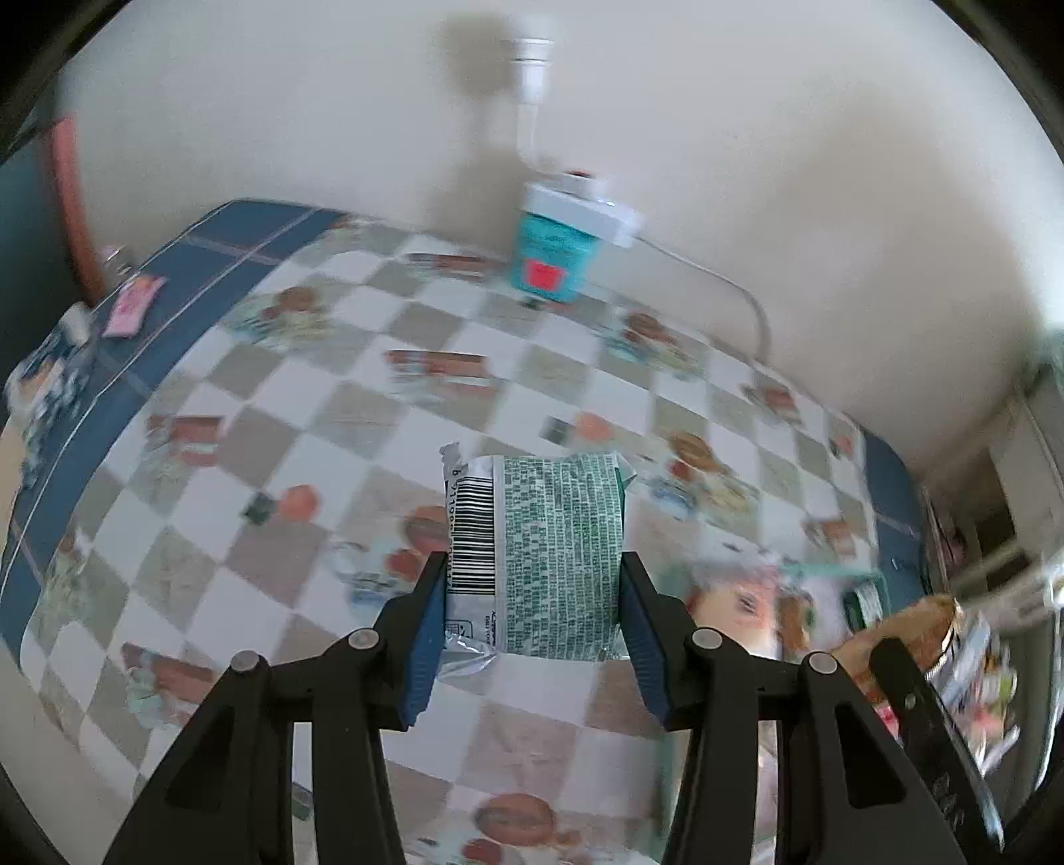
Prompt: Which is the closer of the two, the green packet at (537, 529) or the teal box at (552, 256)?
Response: The nearer one is the green packet.

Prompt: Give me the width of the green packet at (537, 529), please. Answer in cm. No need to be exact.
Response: Best guess: 5 cm.

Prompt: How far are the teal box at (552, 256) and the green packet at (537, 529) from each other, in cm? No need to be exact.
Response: Approximately 36 cm.

